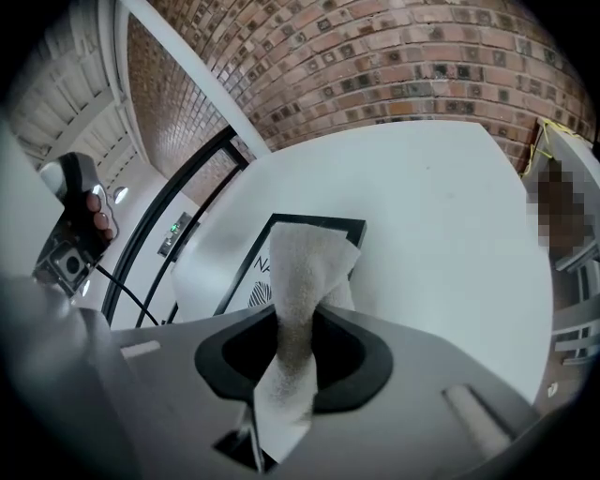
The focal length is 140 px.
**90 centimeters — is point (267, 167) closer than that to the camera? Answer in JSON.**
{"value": true}

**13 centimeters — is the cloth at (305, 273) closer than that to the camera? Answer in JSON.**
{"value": true}

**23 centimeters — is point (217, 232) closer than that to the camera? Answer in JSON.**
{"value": false}

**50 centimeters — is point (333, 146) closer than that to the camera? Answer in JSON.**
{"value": true}

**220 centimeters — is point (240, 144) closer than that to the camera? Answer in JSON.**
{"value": true}

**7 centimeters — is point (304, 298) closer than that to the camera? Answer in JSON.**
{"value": false}

